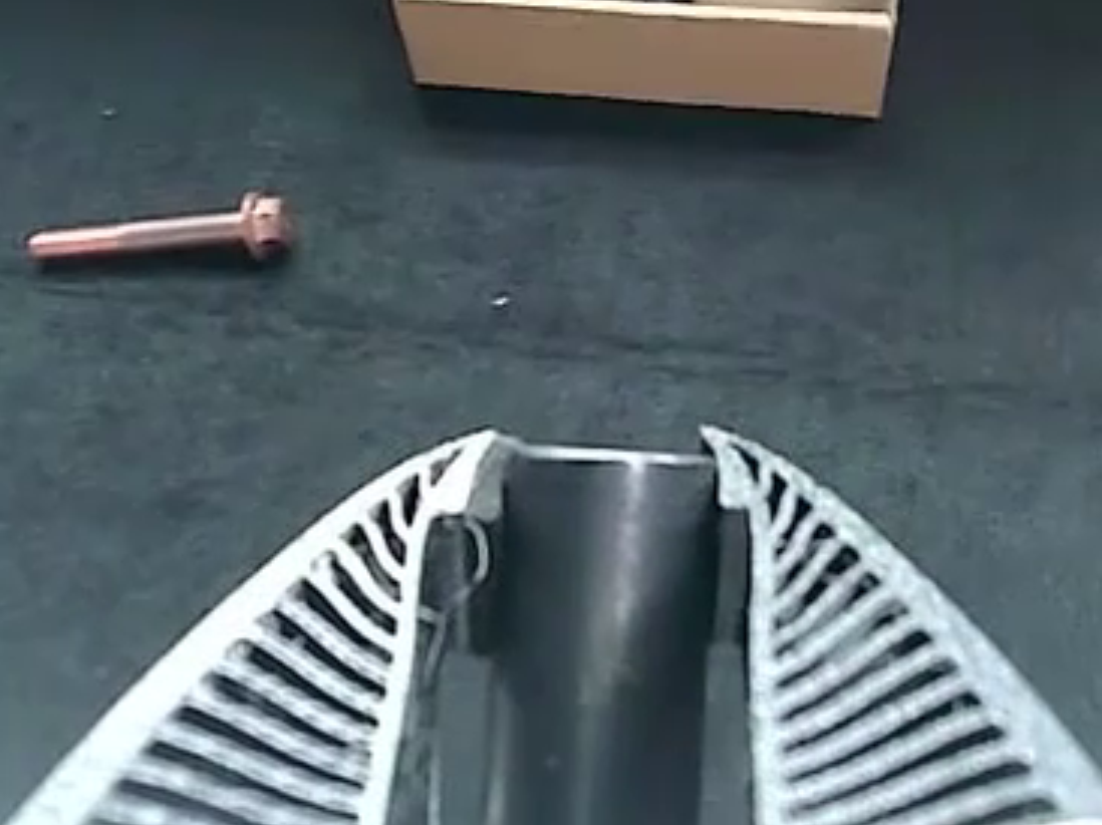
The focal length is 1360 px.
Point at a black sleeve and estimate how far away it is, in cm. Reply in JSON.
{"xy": [594, 678], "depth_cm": 12.2}
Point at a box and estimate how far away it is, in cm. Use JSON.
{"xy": [642, 46], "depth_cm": 42.5}
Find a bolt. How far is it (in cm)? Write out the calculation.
Location: (161, 236)
Endpoints: (40, 230), (290, 226)
Apparent size = √((290 - 40)² + (230 - 226)²) = 250 px
Physical size ≈ 7.8 cm
Distance = focal length · physical size / apparent size = 1360 · 7.8 / 250 = 42.4 cm
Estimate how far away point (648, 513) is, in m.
0.123
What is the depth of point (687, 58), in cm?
42.8
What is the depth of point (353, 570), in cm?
11.1
